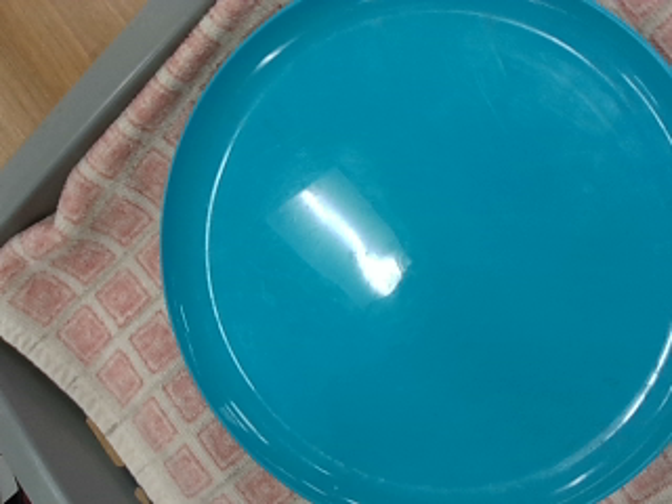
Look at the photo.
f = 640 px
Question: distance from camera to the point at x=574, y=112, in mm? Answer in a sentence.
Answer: The camera sees the point at x=574, y=112 at a depth of 184 mm.

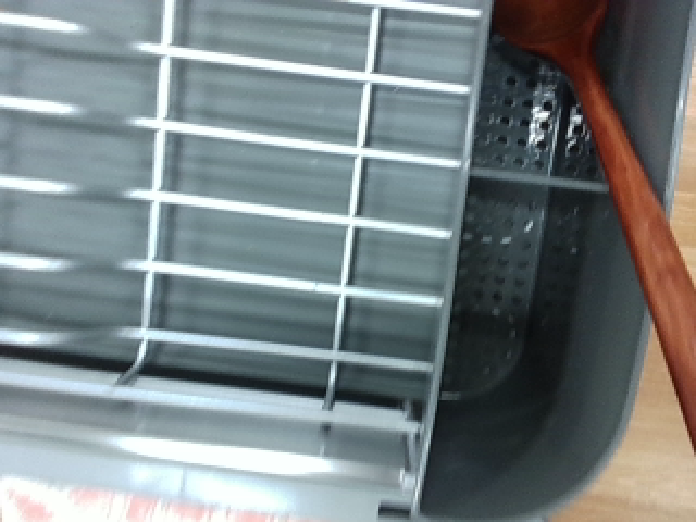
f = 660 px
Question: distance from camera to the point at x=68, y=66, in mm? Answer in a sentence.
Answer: The camera sees the point at x=68, y=66 at a depth of 298 mm.

